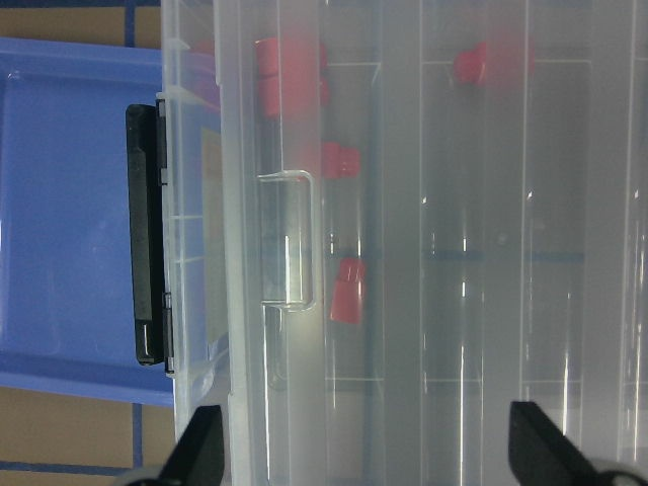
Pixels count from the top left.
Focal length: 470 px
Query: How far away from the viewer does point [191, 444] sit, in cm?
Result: 12.1 cm
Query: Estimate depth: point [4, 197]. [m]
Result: 0.466 m
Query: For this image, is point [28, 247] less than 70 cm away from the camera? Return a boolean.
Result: true
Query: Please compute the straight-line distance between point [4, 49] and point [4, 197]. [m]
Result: 0.142 m
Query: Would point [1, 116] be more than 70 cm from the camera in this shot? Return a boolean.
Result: false
